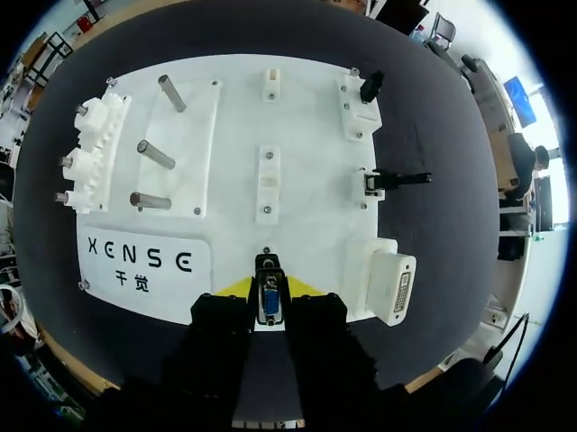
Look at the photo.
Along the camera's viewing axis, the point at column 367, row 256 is 11.7 cm out.
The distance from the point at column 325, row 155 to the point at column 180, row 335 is 20.4 cm.
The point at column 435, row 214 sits 17.0 cm from the camera.
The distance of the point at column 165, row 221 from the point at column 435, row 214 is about 27.5 cm.
